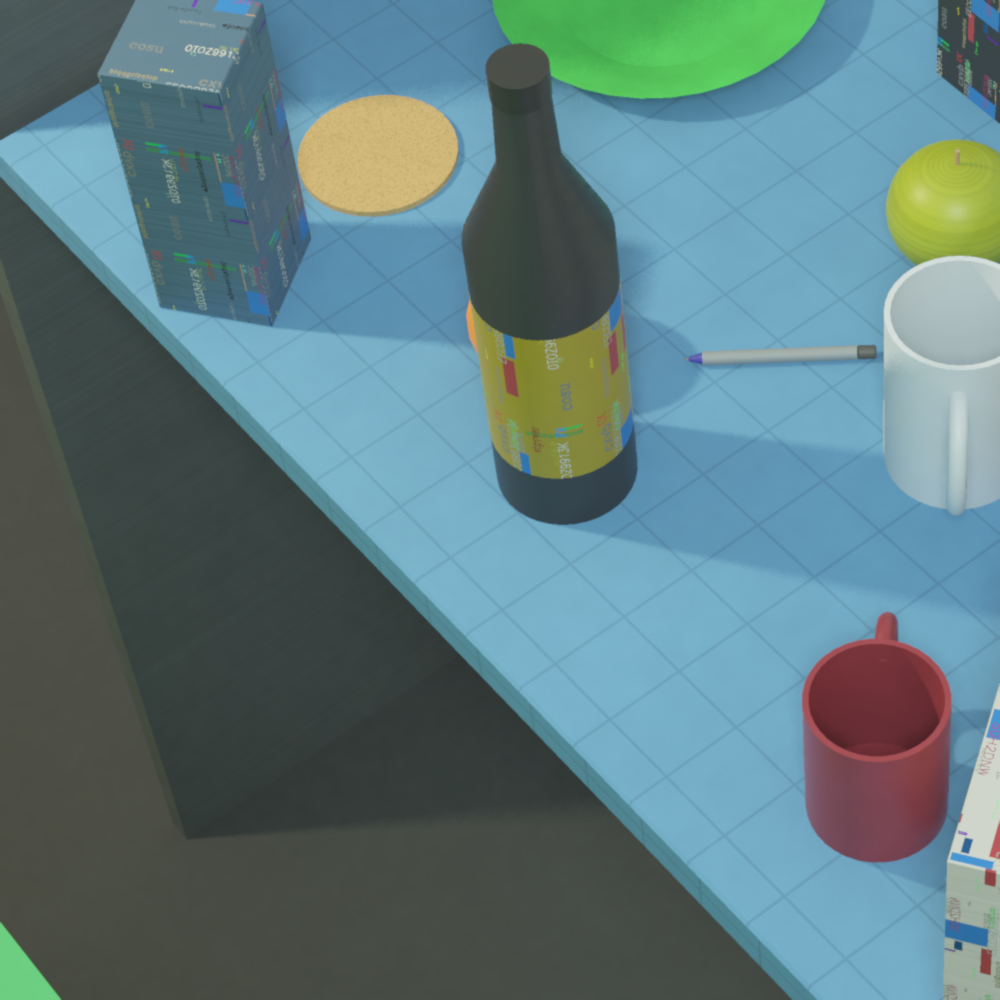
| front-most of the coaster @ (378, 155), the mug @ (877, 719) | The mug |
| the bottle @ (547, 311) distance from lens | 1.56 m |
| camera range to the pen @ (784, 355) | 1.75 m |
